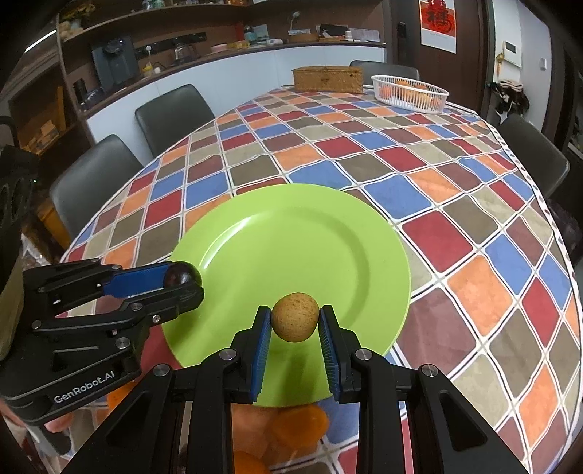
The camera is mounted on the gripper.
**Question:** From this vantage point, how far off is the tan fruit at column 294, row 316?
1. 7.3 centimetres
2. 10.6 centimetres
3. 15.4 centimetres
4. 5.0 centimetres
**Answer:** 2. 10.6 centimetres

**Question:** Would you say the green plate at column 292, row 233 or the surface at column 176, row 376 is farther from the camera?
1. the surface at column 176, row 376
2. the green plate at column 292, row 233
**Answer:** 2. the green plate at column 292, row 233

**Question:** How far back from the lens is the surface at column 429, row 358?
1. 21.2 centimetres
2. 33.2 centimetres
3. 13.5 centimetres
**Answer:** 3. 13.5 centimetres

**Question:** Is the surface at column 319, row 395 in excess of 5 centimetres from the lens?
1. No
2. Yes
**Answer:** 2. Yes

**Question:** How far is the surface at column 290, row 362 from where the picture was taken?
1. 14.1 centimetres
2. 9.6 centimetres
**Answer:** 1. 14.1 centimetres

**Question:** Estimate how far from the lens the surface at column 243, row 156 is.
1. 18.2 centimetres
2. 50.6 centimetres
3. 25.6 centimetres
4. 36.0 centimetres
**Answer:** 4. 36.0 centimetres

